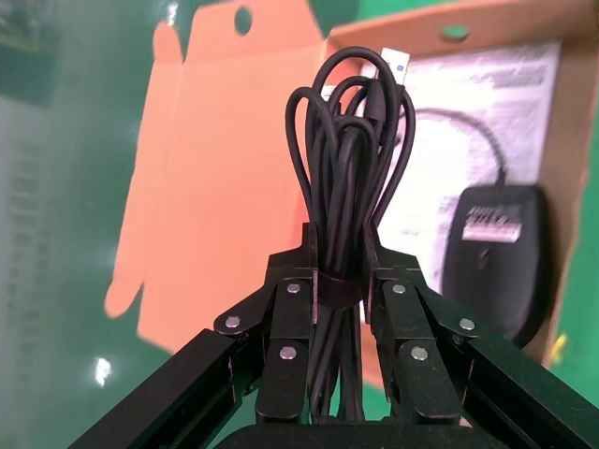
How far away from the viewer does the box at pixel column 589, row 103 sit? Around 230 millimeters
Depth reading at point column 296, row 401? Around 82 millimeters
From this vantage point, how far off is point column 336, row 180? Around 148 millimeters
